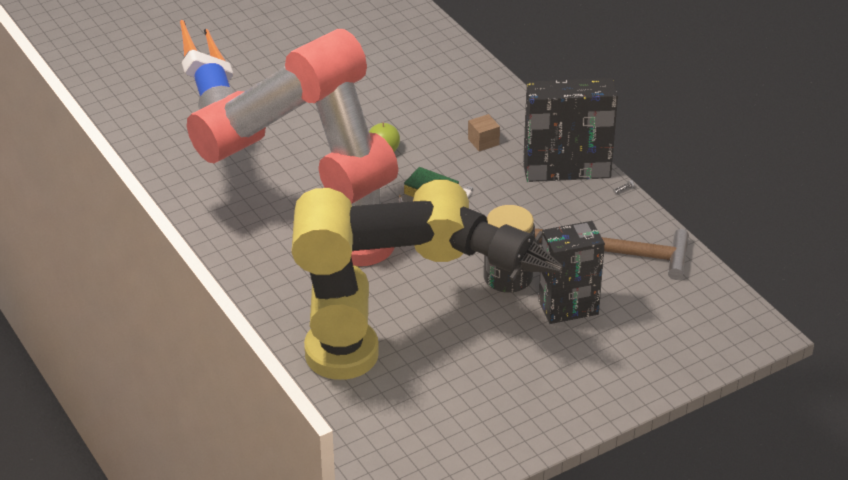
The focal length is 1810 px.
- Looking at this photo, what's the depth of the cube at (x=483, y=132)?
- 3.47 metres
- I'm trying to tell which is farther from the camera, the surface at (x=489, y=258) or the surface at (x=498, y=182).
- the surface at (x=498, y=182)
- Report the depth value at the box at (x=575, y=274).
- 3.06 metres
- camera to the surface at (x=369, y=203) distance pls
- 3.18 metres
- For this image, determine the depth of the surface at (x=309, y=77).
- 3.06 metres
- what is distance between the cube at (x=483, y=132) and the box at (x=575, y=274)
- 0.50 metres
